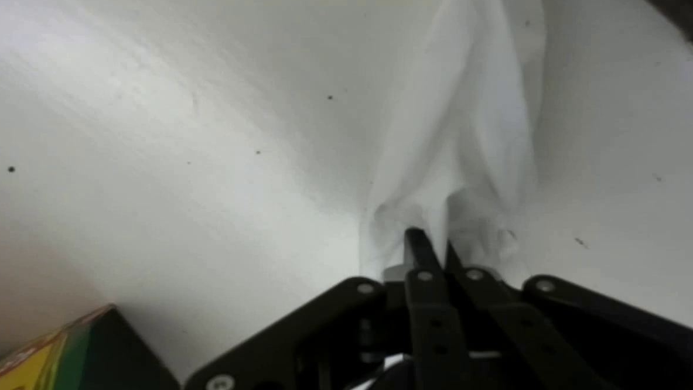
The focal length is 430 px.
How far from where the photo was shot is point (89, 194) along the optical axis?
0.18 meters

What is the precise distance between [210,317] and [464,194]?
0.417ft

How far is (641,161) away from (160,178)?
19.1cm

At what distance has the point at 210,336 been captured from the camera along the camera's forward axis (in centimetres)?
20.2

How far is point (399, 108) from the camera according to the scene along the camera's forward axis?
16.1 cm

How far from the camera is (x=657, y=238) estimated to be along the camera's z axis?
18.0cm

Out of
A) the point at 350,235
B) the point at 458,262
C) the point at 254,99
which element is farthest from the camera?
the point at 350,235

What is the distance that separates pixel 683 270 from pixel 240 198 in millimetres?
193

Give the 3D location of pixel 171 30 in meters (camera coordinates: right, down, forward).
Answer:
(-0.062, -0.058, 0.153)

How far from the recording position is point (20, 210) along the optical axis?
0.18 m

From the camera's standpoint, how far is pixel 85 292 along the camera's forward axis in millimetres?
193

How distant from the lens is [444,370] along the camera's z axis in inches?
3.18

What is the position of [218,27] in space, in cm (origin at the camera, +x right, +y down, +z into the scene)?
(-4.5, -5.9, 15.3)

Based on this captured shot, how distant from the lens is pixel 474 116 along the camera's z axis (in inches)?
5.89

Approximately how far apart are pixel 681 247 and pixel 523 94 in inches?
4.20

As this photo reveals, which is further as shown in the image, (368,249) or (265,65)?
(368,249)

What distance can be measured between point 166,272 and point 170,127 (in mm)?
65

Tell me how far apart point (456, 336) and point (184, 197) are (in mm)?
127

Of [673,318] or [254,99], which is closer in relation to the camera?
[254,99]

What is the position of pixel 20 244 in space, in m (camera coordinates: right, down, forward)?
(-0.139, 0.021, 0.185)

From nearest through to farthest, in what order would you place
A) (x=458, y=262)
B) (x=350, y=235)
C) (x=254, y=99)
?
1. (x=458, y=262)
2. (x=254, y=99)
3. (x=350, y=235)

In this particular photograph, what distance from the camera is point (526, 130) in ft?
0.49
